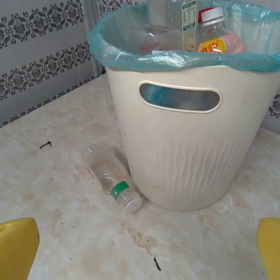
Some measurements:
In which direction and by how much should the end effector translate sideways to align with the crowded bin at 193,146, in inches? right: 2.4 in
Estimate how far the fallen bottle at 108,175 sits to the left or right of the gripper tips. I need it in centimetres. left: 7.1 cm
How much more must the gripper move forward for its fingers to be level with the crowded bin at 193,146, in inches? around 7.7 in
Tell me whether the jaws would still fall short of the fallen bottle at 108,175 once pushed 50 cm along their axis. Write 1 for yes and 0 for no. 0
